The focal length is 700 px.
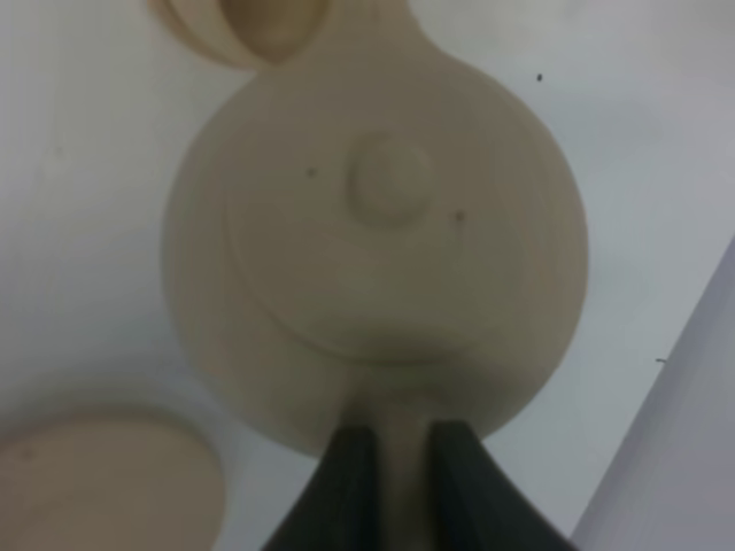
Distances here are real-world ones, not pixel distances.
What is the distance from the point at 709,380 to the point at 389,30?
0.35 meters

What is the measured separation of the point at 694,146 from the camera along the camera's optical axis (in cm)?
39.2

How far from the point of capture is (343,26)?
0.783 ft

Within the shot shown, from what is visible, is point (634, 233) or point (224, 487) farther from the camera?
point (634, 233)

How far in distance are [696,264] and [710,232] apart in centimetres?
2.2

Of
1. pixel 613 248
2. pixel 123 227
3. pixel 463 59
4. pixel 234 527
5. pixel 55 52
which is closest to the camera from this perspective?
pixel 55 52

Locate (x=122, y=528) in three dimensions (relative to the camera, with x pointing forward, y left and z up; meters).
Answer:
(0.275, 0.096, -0.098)

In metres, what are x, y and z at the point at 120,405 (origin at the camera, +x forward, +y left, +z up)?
(0.261, 0.093, -0.048)

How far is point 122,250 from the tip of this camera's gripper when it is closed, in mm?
151

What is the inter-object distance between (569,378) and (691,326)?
0.12m

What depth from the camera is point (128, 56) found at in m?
0.21

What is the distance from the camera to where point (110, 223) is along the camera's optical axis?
0.761ft

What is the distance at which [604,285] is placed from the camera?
1.302 ft

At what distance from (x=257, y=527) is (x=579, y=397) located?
0.701ft

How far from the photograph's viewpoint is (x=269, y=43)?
22.6 cm

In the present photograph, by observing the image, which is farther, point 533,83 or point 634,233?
point 634,233

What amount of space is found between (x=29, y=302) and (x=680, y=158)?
33.2cm

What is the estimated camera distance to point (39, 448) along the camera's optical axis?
0.24 metres

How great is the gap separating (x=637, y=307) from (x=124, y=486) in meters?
0.31

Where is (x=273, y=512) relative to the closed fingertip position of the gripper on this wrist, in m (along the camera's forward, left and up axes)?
(0.210, 0.048, -0.081)

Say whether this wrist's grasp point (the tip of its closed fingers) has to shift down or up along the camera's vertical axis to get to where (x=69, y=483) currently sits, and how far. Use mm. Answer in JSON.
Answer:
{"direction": "down", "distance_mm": 45}

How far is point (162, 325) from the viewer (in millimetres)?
256

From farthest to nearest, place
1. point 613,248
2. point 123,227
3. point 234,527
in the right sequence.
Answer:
point 613,248
point 234,527
point 123,227

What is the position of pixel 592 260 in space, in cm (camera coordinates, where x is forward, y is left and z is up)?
(38.0, -12.0, 0.9)

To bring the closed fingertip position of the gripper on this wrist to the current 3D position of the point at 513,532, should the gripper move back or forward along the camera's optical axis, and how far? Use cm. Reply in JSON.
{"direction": "back", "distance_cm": 3.8}

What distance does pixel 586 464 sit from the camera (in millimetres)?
475

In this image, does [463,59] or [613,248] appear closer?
[463,59]
